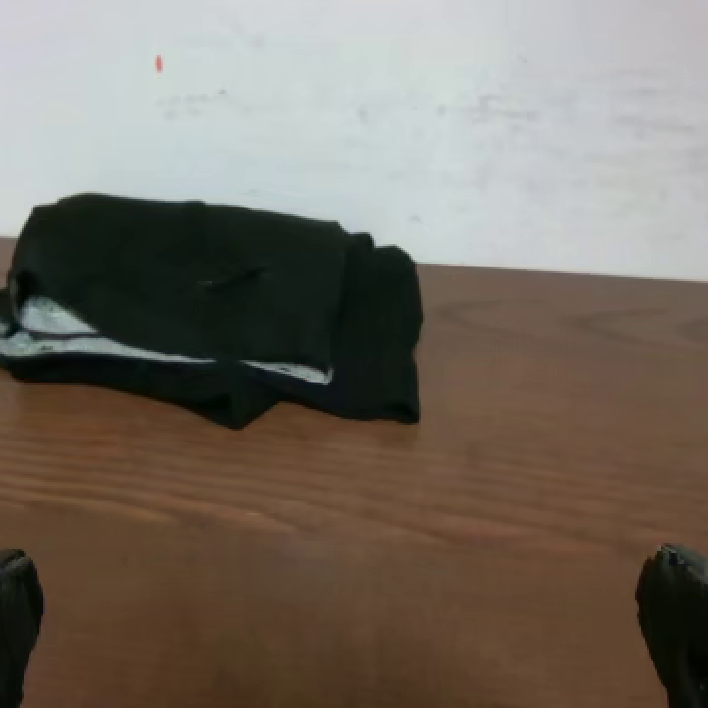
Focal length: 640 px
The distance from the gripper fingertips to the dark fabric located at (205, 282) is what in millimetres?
407 mm
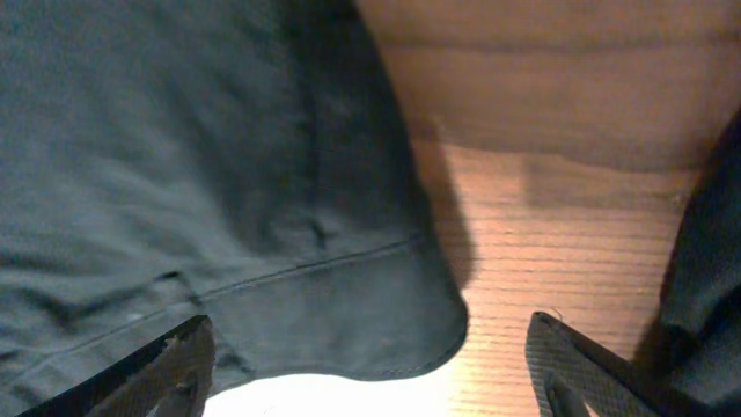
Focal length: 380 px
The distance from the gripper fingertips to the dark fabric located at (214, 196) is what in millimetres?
72 mm
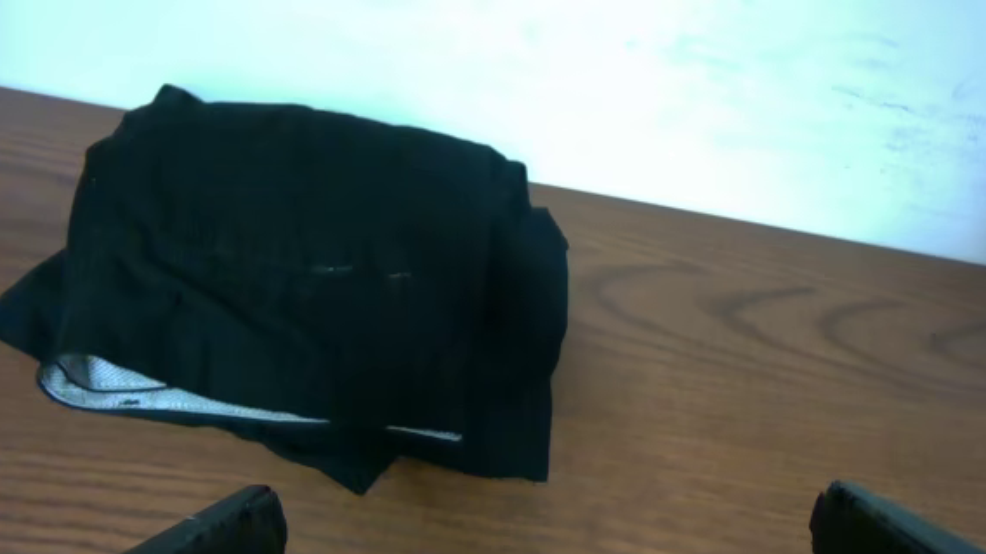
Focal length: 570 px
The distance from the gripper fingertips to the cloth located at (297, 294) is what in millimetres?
300 mm
